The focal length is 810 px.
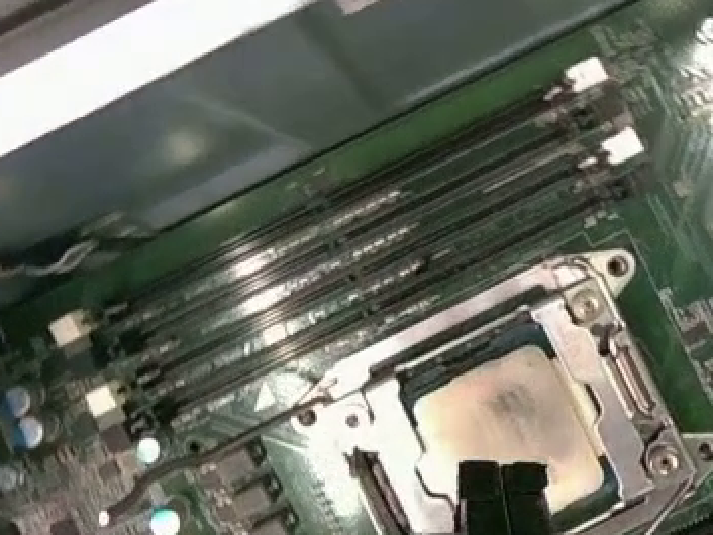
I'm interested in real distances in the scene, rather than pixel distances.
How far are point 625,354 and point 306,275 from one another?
0.088 meters

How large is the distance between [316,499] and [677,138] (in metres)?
0.139

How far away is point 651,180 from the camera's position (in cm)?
21.0

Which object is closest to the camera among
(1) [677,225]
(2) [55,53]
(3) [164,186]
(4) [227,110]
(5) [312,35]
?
(2) [55,53]

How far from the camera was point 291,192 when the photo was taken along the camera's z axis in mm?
221

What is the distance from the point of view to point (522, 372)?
0.210 meters

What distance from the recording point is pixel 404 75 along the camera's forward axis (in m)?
0.182

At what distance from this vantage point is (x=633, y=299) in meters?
0.213

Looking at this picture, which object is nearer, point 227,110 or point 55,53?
point 55,53

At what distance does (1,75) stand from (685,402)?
19.2 cm

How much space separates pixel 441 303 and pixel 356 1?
119 millimetres

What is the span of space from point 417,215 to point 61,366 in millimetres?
107

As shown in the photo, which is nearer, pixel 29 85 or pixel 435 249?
pixel 29 85

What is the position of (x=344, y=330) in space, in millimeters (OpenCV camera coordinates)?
(-3, 17, 222)

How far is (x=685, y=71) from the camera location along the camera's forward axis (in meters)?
0.206

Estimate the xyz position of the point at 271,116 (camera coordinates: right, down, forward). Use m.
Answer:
(-0.017, -0.031, 0.162)

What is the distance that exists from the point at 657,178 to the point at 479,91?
0.054 meters

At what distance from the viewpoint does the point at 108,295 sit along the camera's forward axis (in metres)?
0.228

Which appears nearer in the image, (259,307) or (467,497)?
(467,497)

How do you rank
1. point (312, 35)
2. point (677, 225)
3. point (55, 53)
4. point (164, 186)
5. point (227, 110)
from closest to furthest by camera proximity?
point (55, 53) → point (312, 35) → point (227, 110) → point (164, 186) → point (677, 225)

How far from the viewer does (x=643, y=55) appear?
0.208m

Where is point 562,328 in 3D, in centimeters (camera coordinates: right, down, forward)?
(5.4, 1.6, 20.9)

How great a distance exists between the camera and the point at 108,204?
185 millimetres
